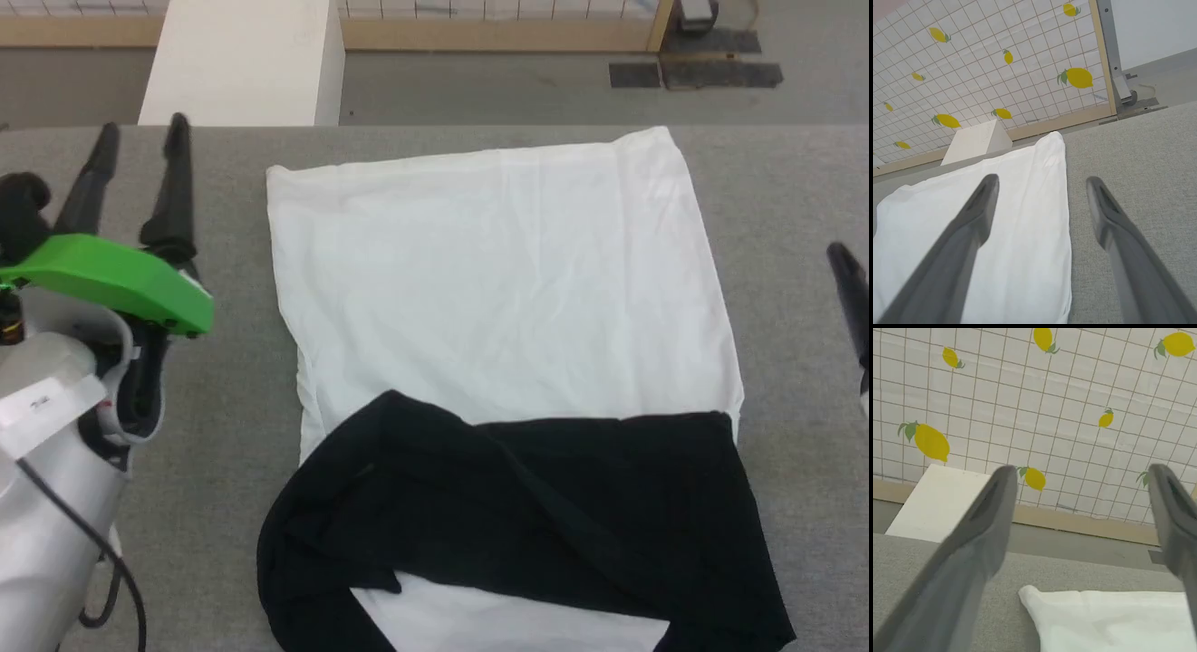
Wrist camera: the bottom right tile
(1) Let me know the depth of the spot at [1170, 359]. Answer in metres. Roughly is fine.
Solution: 0.68
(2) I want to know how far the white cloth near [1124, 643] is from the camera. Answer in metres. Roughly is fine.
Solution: 0.31
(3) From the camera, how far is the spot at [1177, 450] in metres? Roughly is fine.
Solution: 0.81
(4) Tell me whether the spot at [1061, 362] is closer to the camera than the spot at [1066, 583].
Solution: No.
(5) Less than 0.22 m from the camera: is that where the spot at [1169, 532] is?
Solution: Yes.
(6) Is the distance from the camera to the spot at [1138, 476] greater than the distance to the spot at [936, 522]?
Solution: Yes.
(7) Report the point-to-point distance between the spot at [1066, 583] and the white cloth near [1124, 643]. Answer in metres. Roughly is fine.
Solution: 0.09
